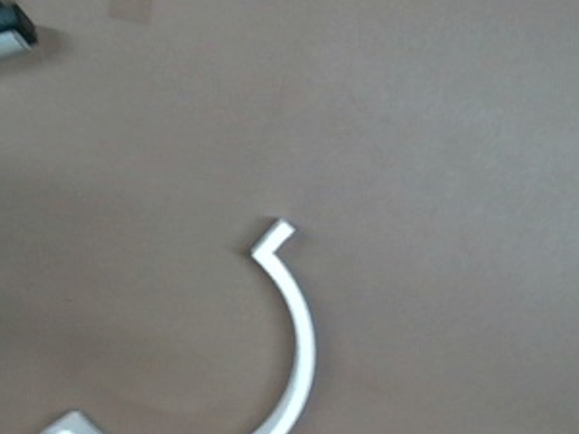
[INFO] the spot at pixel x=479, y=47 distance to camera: 432 millimeters
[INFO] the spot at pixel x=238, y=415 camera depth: 436 millimeters
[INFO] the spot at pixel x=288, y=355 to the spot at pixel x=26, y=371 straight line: 156 millimeters
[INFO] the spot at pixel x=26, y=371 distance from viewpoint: 422 millimeters
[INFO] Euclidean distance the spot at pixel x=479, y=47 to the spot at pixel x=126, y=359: 263 millimeters
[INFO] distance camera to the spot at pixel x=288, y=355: 436 millimeters
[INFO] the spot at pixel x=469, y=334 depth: 446 millimeters
